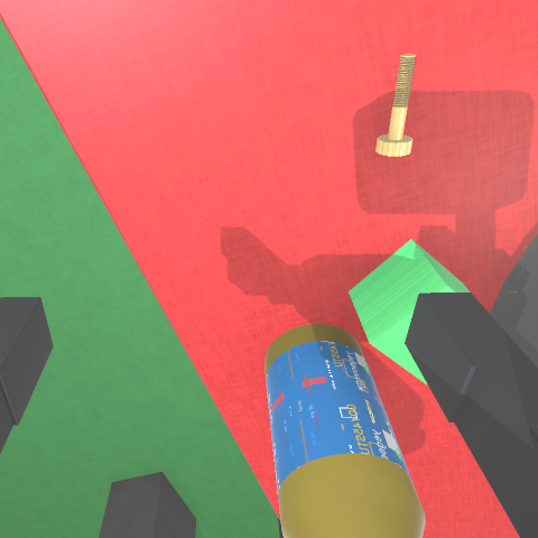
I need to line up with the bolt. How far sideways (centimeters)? 7.4 cm to the right.
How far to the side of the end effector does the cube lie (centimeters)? 8.5 cm to the right.
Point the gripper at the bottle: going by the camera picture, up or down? Down.
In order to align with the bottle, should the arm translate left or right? Right.
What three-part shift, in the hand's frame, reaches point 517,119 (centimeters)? 13.0 cm to the right, then 1.4 cm up, then 12.3 cm forward.
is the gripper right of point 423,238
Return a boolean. False
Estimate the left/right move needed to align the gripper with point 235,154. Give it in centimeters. 0.8 cm to the right.
